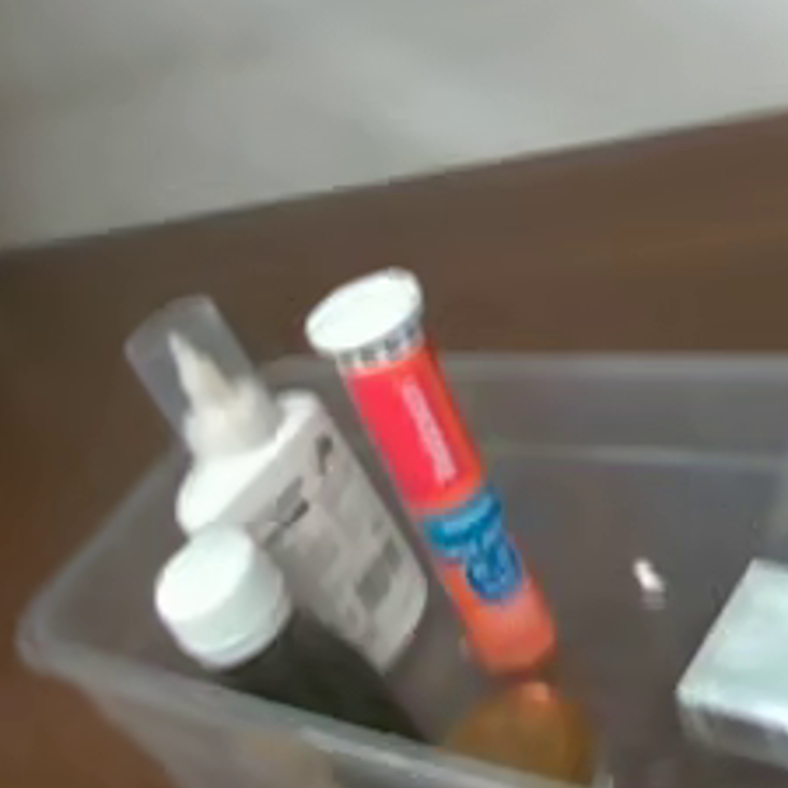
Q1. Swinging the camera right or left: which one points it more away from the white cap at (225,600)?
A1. right

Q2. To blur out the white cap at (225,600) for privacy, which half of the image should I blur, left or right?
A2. left

